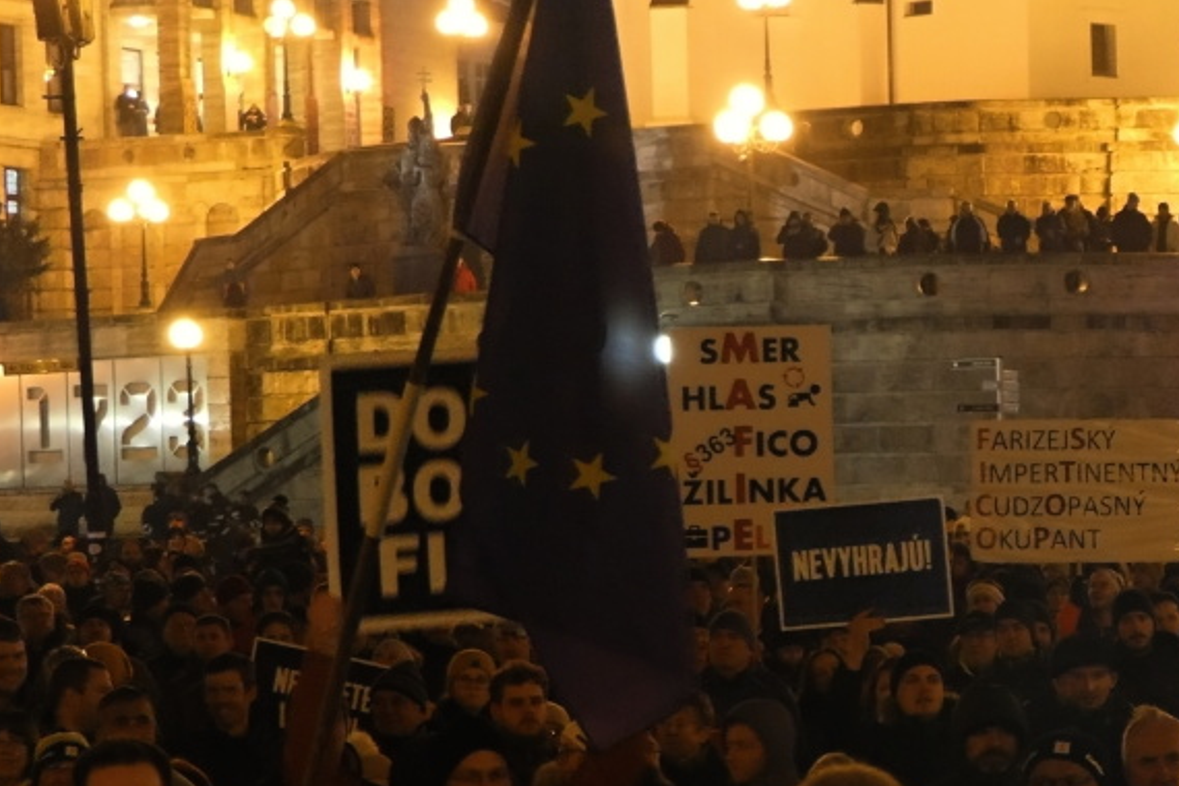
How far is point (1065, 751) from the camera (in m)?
11.830
